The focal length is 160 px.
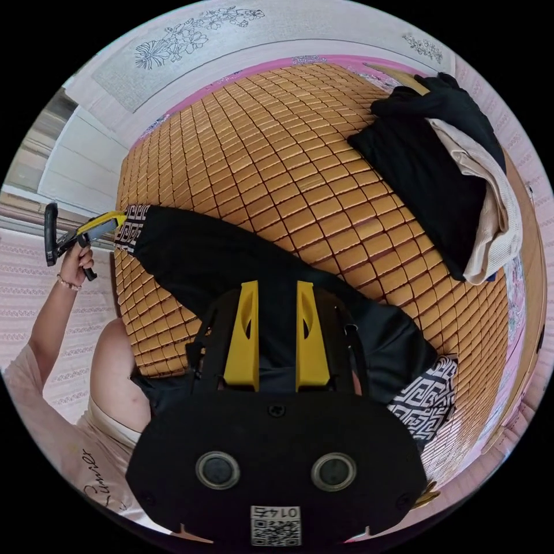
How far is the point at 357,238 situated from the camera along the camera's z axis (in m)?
0.18

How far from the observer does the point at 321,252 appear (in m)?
0.19

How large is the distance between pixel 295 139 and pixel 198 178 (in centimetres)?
18.1

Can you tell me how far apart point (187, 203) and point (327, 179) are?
226 mm

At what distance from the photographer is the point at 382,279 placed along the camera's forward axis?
178 mm

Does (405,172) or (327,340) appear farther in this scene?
(405,172)

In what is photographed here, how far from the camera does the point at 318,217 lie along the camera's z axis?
0.641 feet

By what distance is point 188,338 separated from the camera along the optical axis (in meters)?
0.22

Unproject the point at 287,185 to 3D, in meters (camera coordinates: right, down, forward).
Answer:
(0.014, -0.137, 0.206)

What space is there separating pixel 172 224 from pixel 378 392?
0.40 metres

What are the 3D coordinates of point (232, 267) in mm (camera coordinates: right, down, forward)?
(-60, -19, 207)

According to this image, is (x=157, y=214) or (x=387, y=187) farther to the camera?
(x=157, y=214)

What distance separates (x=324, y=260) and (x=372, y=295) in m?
0.07

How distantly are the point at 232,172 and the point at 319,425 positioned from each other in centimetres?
30.1

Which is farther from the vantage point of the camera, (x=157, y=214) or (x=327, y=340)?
(x=157, y=214)

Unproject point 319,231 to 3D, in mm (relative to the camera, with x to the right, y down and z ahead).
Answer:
(53, -63, 194)

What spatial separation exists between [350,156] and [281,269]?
20.7cm

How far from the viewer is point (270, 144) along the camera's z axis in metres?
0.21

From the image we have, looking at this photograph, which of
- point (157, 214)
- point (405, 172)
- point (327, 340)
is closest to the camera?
point (327, 340)

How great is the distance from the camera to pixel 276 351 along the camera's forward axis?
0.616ft

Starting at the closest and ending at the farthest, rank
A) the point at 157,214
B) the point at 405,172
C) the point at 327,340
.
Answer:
the point at 327,340
the point at 405,172
the point at 157,214

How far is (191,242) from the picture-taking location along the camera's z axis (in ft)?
0.71

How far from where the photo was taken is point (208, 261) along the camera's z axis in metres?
0.21
